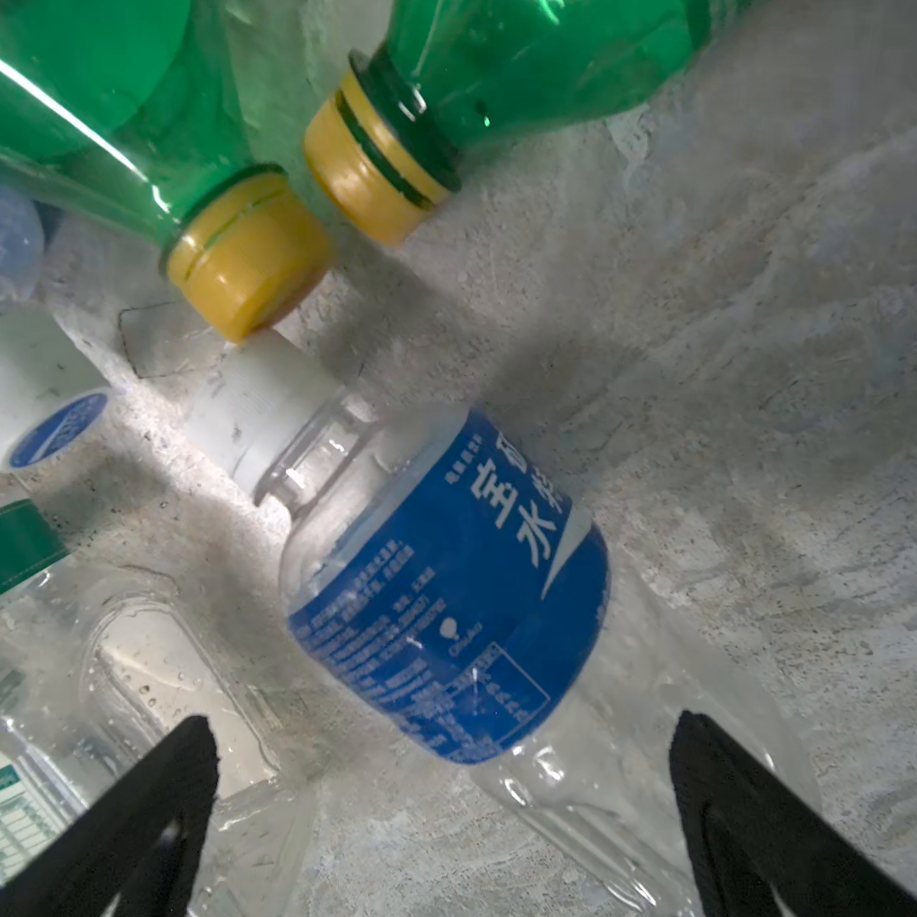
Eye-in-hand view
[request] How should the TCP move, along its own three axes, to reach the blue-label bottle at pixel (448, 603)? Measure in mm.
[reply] right 3 mm, then up 23 mm, then forward 9 mm
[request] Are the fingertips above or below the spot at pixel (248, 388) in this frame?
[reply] below
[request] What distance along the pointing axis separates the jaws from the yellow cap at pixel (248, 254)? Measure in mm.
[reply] 39 mm
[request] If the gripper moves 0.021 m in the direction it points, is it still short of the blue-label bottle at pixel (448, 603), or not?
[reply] no
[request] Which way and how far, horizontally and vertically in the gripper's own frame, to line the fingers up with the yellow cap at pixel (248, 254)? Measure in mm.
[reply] left 34 mm, then up 75 mm
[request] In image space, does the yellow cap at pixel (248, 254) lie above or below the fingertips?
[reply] above
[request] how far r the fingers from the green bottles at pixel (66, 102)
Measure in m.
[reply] 0.122 m
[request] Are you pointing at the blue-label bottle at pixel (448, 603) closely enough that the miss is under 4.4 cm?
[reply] yes
